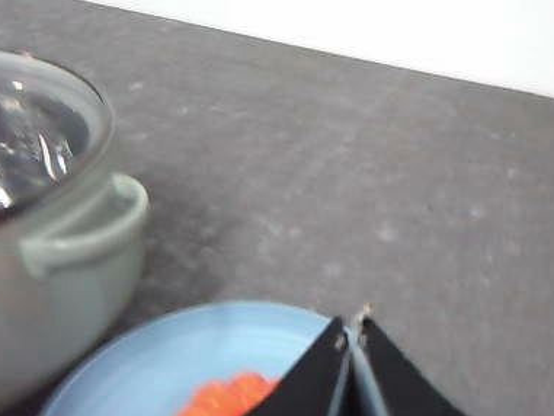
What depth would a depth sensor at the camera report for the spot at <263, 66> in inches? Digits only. 31.5
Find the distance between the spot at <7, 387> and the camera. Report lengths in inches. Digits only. 14.2
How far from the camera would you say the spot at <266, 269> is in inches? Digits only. 19.5
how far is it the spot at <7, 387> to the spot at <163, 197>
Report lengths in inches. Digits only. 9.5
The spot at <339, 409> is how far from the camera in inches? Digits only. 3.9
